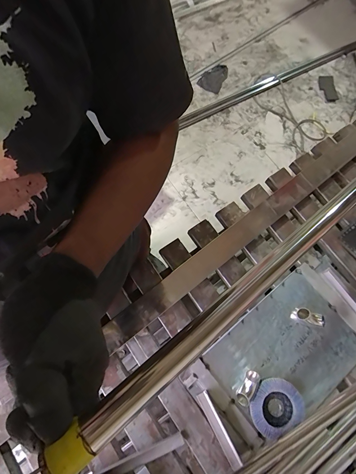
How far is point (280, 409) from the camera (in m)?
0.464
